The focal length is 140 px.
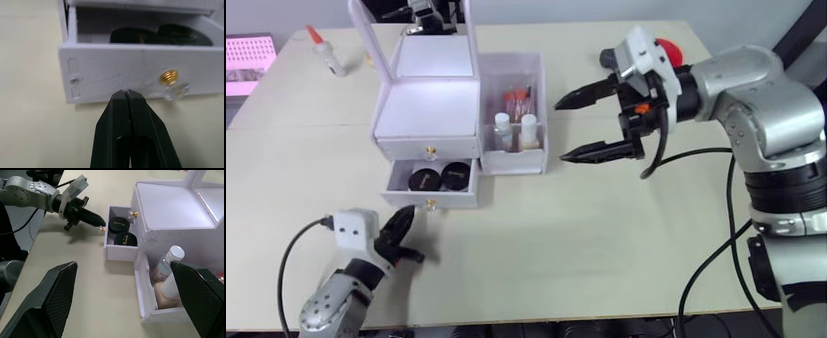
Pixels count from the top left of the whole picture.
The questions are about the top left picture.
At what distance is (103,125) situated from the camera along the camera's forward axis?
0.063 metres

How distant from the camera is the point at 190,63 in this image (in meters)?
0.090

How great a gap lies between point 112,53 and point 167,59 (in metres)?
0.035

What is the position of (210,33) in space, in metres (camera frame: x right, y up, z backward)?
(0.098, 0.049, -0.132)

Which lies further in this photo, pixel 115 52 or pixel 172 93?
pixel 172 93

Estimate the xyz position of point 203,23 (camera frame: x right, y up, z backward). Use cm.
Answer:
(9.7, 6.3, -14.2)

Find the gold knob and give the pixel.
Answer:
[169,76]

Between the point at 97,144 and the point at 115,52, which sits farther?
the point at 115,52

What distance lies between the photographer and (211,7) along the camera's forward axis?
0.130m

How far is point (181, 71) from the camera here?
0.307 ft

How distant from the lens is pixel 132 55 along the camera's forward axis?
0.080 m

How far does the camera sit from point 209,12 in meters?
0.136

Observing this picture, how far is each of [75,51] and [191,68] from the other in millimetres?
77

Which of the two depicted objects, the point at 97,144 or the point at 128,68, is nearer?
the point at 97,144

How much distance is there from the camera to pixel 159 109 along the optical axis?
12.8cm

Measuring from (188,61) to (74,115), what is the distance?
9.5 centimetres

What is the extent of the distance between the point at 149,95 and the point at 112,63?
43 mm

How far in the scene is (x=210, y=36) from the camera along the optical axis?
131mm
